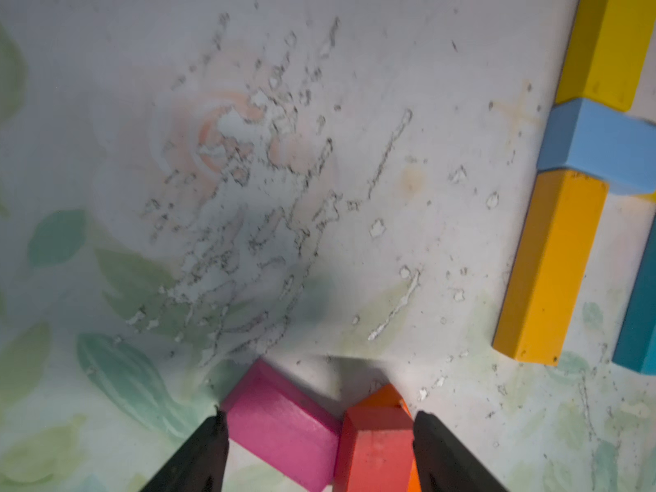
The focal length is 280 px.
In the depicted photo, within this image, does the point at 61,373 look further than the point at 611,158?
No

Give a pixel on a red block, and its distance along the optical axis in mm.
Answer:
(374, 443), 113 mm

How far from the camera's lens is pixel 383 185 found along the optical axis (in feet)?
0.42

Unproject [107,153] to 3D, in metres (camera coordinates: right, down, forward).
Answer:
(-0.084, -0.033, 0.105)

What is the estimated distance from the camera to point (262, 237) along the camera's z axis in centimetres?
12.0

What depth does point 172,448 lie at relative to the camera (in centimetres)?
12.0

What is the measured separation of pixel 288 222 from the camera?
12.1cm

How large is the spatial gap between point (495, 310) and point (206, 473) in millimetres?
149

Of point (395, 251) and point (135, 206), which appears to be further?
point (395, 251)

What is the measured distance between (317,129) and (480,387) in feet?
0.51

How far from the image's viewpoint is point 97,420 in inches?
4.40

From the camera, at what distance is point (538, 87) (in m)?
0.14

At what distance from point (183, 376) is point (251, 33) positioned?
13.5 centimetres

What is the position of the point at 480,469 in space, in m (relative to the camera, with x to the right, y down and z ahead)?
(0.037, 0.051, 0.065)

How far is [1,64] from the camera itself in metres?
0.10

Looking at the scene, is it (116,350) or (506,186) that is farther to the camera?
(506,186)

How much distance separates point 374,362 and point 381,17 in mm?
146

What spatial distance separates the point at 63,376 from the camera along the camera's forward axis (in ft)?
0.35

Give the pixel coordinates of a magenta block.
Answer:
(279, 430)
